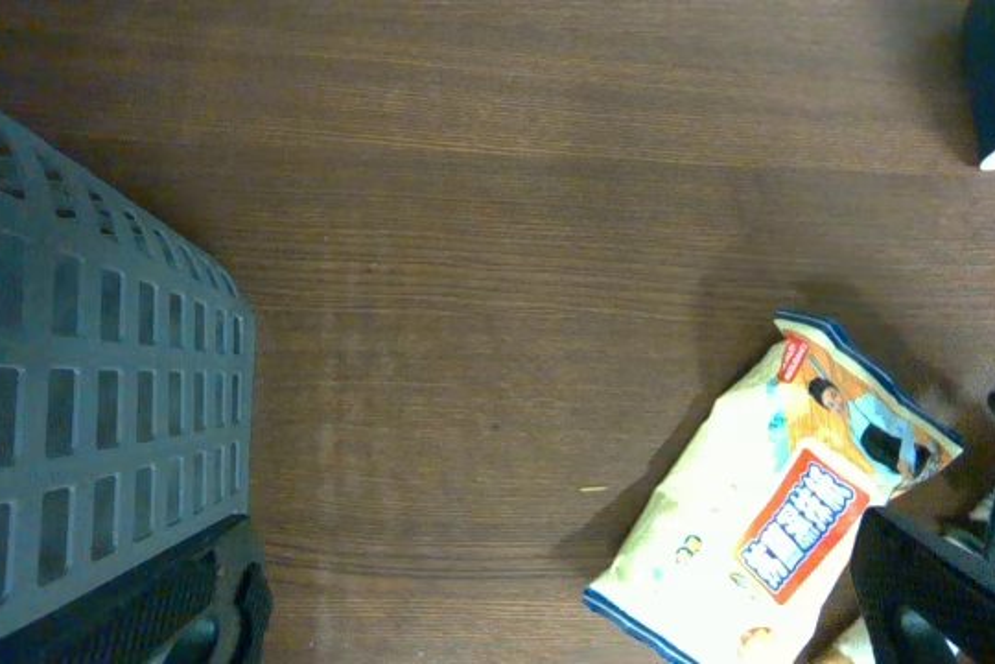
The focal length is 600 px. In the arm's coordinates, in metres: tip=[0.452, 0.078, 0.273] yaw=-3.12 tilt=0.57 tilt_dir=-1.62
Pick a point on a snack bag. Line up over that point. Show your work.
Snack bag: pixel (815, 443)
Spot straight below the gripper: (541, 437)
Gap right in the picture ~ 0.157 m
Gap up in the picture ~ 0.000 m
Picture right, in the arm's axes = (cos(yaw), sin(yaw)) = (cos(-3.12), sin(-3.12)) = (-1.000, -0.022)
Picture up, in the arm's axes = (-sin(yaw), cos(yaw)) = (0.022, -1.000)
Move = gap right * picture right + gap up * picture up = 0.157 * (-1.000, -0.022) + 0.000 * (0.022, -1.000) = (-0.157, -0.003) m
Target = tip + move = (0.452, 0.078) + (-0.157, -0.003) = (0.295, 0.075) m
Distance to move = sqrt((-0.157)**2 + (-0.003)**2) = 0.157 m
Lined up before the move (within 0.02 m)? 0.157 >= 0.02, so no
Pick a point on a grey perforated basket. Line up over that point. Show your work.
Grey perforated basket: pixel (111, 316)
Spot straight below the gripper: (541, 437)
Gap right in the picture ~ -0.149 m
Gap up in the picture ~ 0.049 m
Picture right, in the arm's axes = (cos(yaw), sin(yaw)) = (cos(-3.12), sin(-3.12)) = (-1.000, -0.022)
Picture up, in the arm's axes = (-sin(yaw), cos(yaw)) = (0.022, -1.000)
Move = gap right * picture right + gap up * picture up = -0.149 * (-1.000, -0.022) + 0.049 * (0.022, -1.000) = (0.150, -0.046) m
Target = tip + move = (0.452, 0.078) + (0.150, -0.046) = (0.602, 0.032) m
Distance to move = sqrt(0.150**2 + (-0.046)**2) = 0.157 m
Lined up before the move (within 0.02 m)? 0.157 >= 0.02, so no
